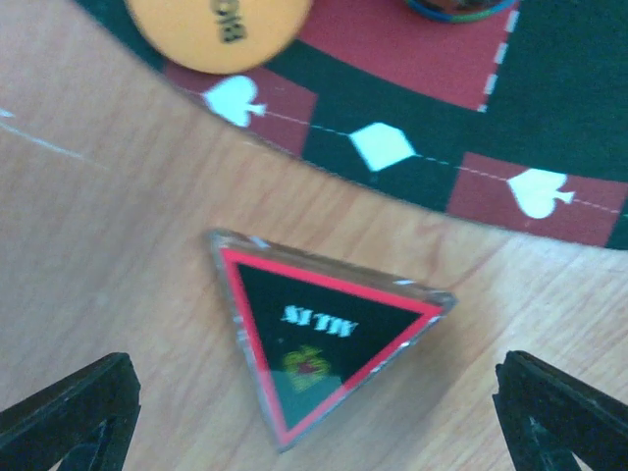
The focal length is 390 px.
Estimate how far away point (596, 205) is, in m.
0.098
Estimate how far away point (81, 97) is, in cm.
10.9
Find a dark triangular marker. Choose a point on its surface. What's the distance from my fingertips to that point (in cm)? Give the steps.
Where the fingertips would meet: pixel (316, 377), depth: about 9.5 cm
Dark triangular marker: pixel (321, 321), depth: about 10.3 cm
Forward = object depth - fingertip depth = 10.3 - 9.5 = 0.8 cm
Right of the fingertips: about 0.1 cm
Down from the fingertips: about -1.2 cm
Total distance = sqrt(forward^2 + right^2 + down^2) = sqrt(0.8^2 + 0.1^2 + (-1.2)^2) = 1.4 cm
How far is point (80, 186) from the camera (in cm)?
11.4
